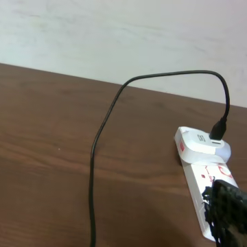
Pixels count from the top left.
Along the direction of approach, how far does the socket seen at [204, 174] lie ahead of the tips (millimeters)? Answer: 177 mm.
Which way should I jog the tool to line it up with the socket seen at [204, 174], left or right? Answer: Right.
